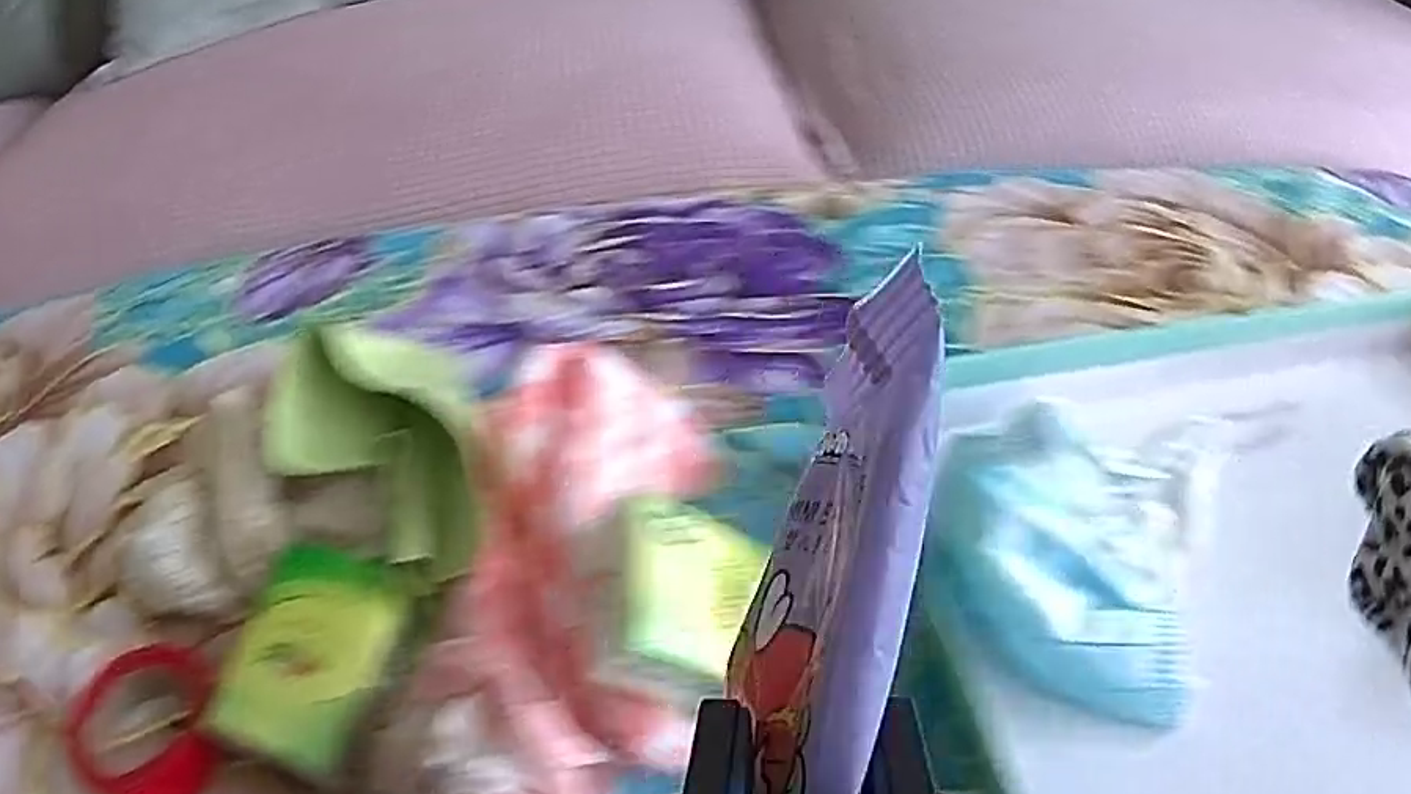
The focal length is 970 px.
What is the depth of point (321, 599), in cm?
24.9
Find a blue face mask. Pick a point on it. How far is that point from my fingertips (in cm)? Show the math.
Where the fingertips would meet: at (792, 733), depth ≈ 13.1 cm
Blue face mask: at (1075, 596), depth ≈ 25.4 cm
Ahead = object depth − fingertip depth = 25.4 − 13.1 = 12.3 cm
Right of the fingertips ≈ 7.7 cm
Down from the fingertips ≈ -0.4 cm
Straight-line distance = √(ahead² + right² + down²) = √(12.3² + 7.7² + (-0.4)²) = 14.5 cm
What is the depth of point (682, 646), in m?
0.219
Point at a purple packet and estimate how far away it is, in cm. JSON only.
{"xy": [855, 596], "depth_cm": 10.3}
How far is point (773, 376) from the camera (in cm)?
35.5
